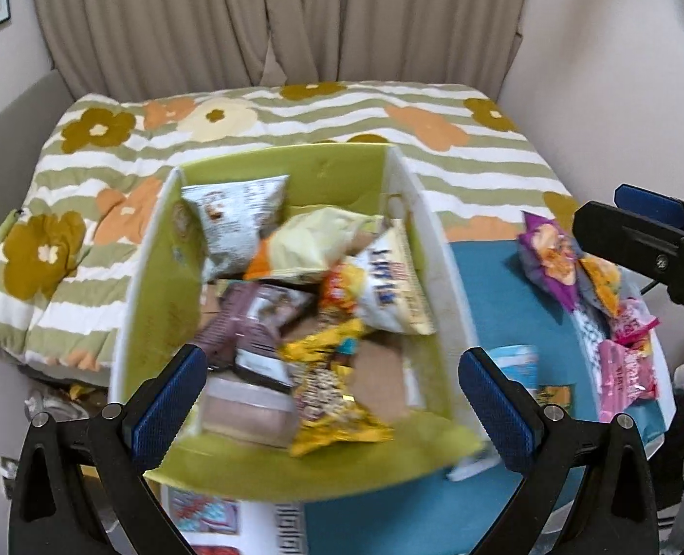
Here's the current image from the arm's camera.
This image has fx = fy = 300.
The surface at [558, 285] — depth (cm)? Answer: About 34.2 cm.
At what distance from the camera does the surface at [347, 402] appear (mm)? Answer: About 245 mm.
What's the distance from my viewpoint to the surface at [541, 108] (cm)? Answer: About 101.4 cm.
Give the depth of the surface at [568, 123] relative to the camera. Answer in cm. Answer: About 87.2 cm.
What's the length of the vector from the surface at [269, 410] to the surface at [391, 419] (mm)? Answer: About 126 mm.
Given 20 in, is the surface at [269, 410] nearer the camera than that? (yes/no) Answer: Yes.
